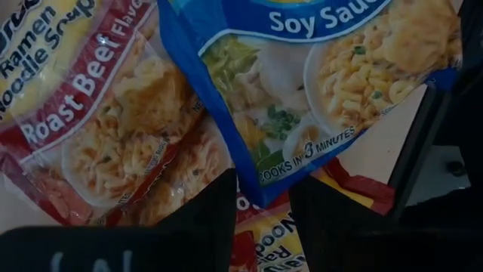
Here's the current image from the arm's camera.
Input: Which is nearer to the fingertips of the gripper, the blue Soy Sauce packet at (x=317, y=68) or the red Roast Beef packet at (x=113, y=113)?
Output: the blue Soy Sauce packet
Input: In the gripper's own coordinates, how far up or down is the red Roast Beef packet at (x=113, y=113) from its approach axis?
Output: 1.1 inches up
